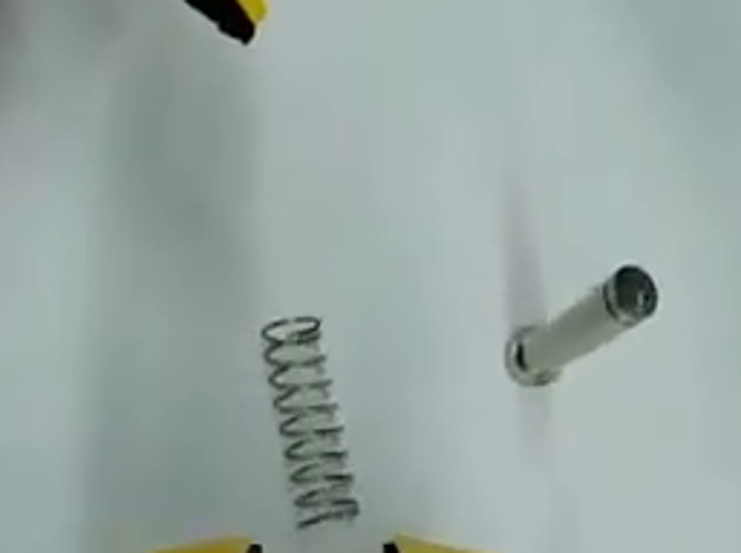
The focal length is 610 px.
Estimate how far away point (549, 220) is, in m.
0.174
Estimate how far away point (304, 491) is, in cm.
14.7
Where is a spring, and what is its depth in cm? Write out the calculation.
Pixel: (309, 419)
Endpoints: (288, 317), (328, 520)
Size in the image = √((328 − 288)² + (520 − 317)²) = 207 px
Actual size ≈ 5.4 cm
Depth = focal length × actual size ÷ size in the image = 610 × 5.4 ÷ 207 = 15.9 cm
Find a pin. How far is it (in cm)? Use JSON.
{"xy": [586, 326], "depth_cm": 11.6}
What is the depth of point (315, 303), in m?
0.165
